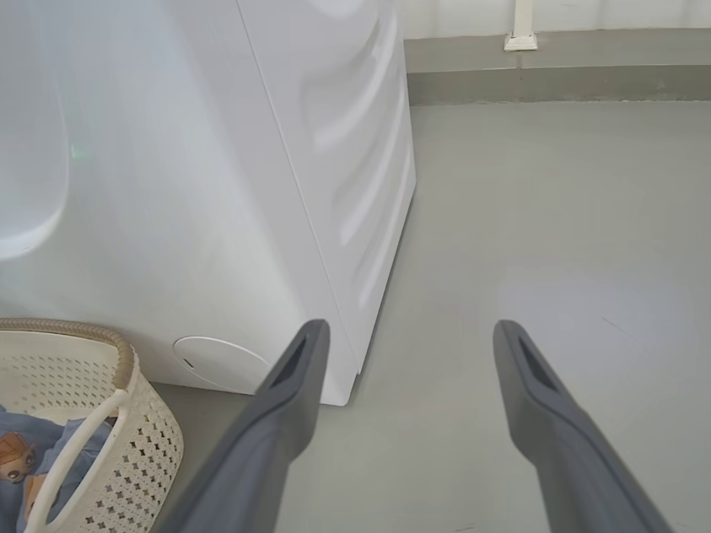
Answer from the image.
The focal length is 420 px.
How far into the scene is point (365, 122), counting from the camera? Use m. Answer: Roughly 0.41 m
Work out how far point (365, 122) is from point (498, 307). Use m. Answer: Roughly 0.26 m
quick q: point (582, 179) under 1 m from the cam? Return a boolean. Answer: True
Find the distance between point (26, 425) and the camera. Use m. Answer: Roughly 0.38 m
